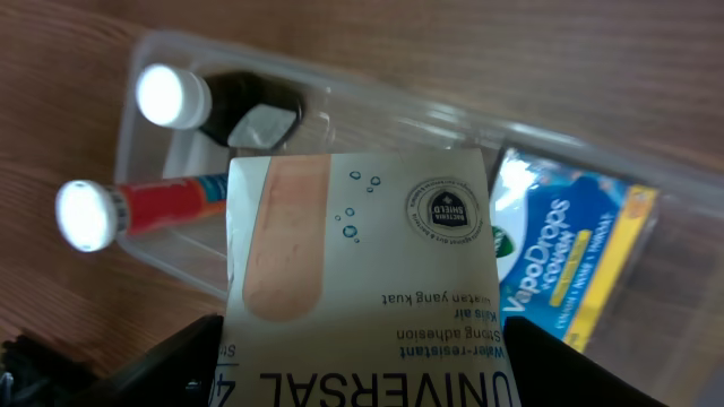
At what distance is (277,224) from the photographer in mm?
88

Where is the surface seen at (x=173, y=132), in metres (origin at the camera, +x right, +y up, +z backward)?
(-0.155, 0.058, -0.306)

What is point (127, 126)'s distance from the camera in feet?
1.094

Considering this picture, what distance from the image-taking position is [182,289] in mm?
340

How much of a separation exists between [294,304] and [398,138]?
0.659 ft

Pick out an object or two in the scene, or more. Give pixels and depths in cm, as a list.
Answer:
- plaster box (360, 260): 8.3 cm

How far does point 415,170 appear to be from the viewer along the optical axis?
9.6 centimetres

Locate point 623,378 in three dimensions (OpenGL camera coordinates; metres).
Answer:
(0.175, -0.117, -0.240)

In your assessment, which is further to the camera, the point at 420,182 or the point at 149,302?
the point at 149,302

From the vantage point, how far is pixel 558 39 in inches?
8.89

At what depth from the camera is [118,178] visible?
1.131 ft

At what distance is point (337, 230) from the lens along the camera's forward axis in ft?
0.284

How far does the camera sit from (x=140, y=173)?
33.6 centimetres

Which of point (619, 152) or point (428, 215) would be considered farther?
point (619, 152)

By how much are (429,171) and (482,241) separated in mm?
23

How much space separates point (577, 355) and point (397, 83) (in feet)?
0.723

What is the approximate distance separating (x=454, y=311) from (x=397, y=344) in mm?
14

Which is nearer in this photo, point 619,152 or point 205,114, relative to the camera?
point 205,114
